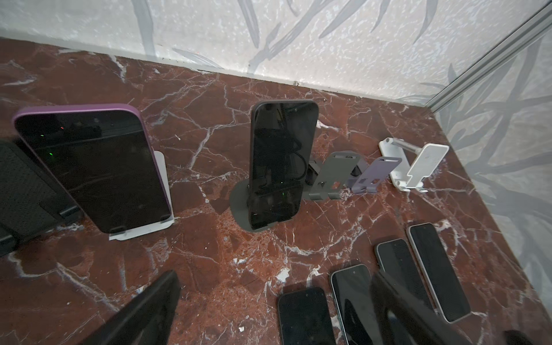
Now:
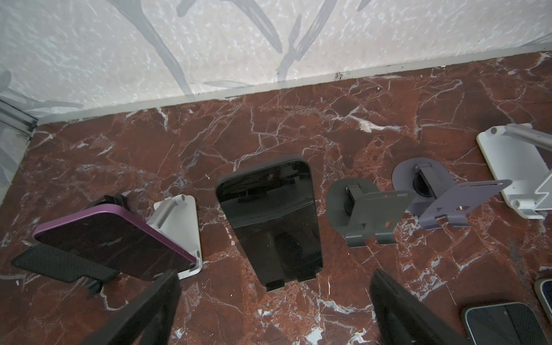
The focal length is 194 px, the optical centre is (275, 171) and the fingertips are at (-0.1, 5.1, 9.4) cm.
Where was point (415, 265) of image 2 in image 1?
[348, 219]
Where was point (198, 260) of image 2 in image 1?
[172, 212]
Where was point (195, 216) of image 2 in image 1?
[165, 172]
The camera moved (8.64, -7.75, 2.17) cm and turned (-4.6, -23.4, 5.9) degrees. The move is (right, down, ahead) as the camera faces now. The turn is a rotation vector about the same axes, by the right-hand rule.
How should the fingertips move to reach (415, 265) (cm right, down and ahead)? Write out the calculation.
In image 1: (348, 219)
Lens distortion: small
With the camera's turn undone = (348, 219) rotated by (4.6, 23.4, -5.9) degrees = (465, 200)
Disparity in y = 200 - 265 = -65 px
Pixels from centre = 200 - 171 = 29 px
Depth = (focal length · move down - pixels from centre · move ahead) / disparity = (194 · (-7.75) - 29 · 2.17) / (-65) = (-1503.5 - 62.93) / (-65) = -1566.43 / (-65) = 24.1 cm
Right of the camera ≈ 17.5 cm
Down from the camera ≈ 10.8 cm
From the fingertips = (right, down, depth) - fingertips = (17.5, 10.8, 24.1) - (-0.1, 5.1, 9.4) = (17.6, 5.7, 14.7) cm
Between the fingers? no
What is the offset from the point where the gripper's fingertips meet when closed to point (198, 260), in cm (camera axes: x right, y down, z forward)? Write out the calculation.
In image 1: (172, 212)
Lens distortion: small
With the camera's turn undone = (172, 212) rotated by (4.6, 23.4, -5.9) degrees = (263, 197)
Disparity in x = 263 - 198 = 65 px
Pixels from centre = 263 - 275 = -12 px
Depth = (focal length · move right - pixels from centre · move ahead) / disparity = (194 · 8.64 - (-12) · 2.17) / 65 = (1676.16 - (-26.04)) / 65 = 1702.2 / 65 = 26.2 cm
Right of the camera ≈ -10.4 cm
Down from the camera ≈ 11.2 cm
From the fingertips = (right, down, depth) - fingertips = (-10.4, 11.2, 26.2) - (-0.1, 5.1, 9.4) = (-10.3, 6.1, 16.8) cm
Between the fingers? no
